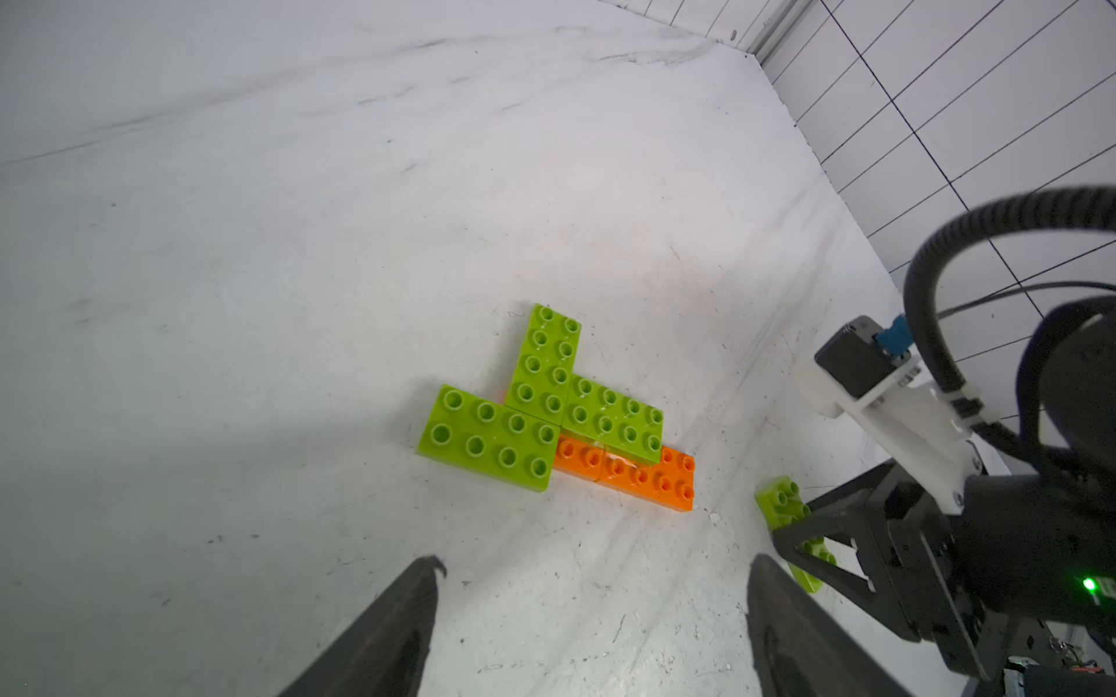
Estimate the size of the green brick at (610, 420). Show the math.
True span ≈ 5.9 cm
Endpoints: (567, 402), (661, 441)
Span in the image = √((661 - 567)² + (441 - 402)²) = 102 px
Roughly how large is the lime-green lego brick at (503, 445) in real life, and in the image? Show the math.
True span ≈ 6.0 cm
Endpoints: (430, 418), (552, 463)
Span in the image = √((552 - 430)² + (463 - 418)²) = 130 px
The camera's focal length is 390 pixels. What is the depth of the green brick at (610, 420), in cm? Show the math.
Distance = focal length × true span / span in the image = 390 × 5.9 / 102 = 22.6 cm
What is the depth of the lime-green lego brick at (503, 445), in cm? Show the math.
Distance = focal length × true span / span in the image = 390 × 6.0 / 130 = 18.0 cm
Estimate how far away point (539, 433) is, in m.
0.192
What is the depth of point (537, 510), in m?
0.203
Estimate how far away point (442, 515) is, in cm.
18.2
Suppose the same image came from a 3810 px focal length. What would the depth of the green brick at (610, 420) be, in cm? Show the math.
Distance = focal length × true span / span in the image = 3810 × 5.9 / 102 = 220.4 cm
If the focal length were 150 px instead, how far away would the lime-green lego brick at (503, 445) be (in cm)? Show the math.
Distance = focal length × true span / span in the image = 150 × 6.0 / 130 = 6.9 cm
